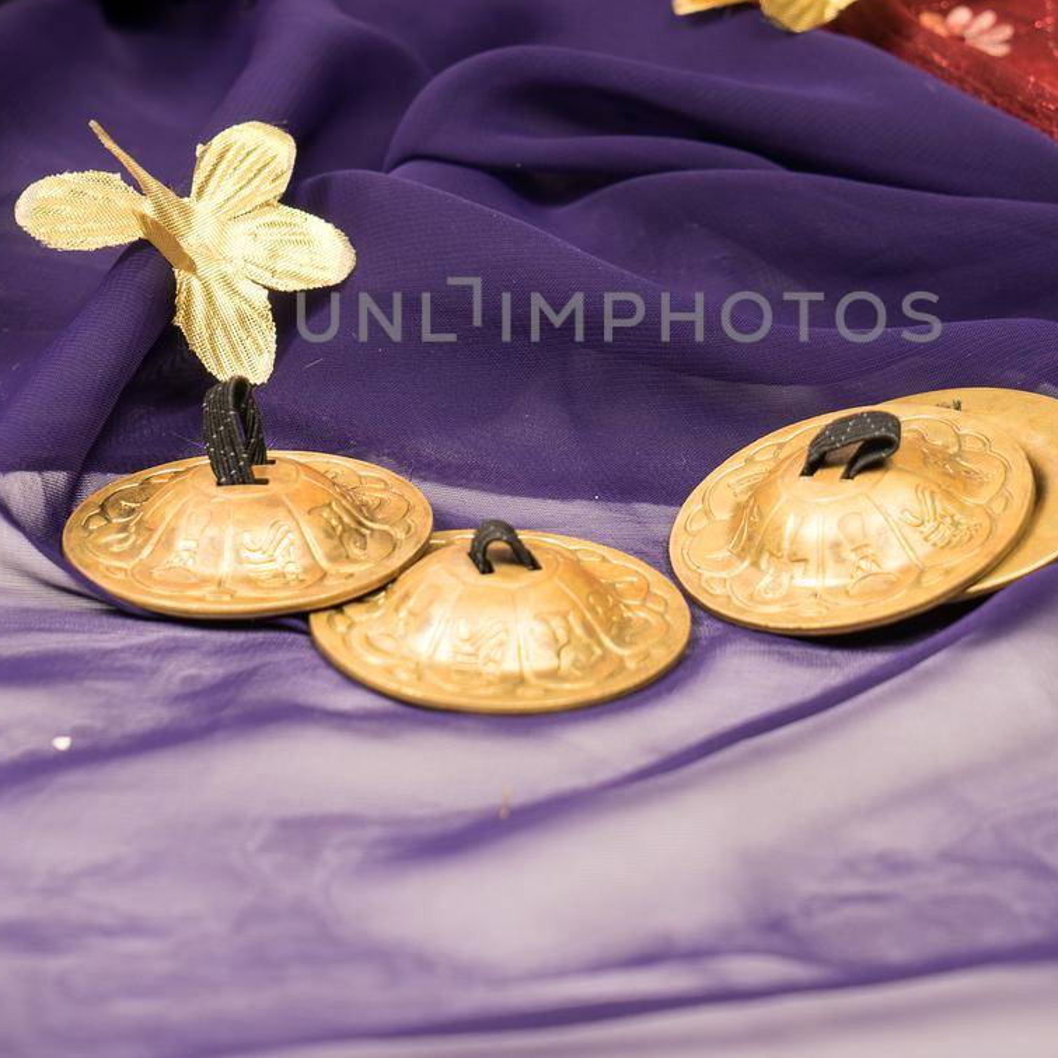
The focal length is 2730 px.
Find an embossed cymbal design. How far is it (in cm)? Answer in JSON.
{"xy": [509, 627], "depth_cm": 40.2}
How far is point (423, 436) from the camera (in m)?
0.462
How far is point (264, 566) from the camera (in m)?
0.417
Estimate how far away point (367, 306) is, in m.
0.478
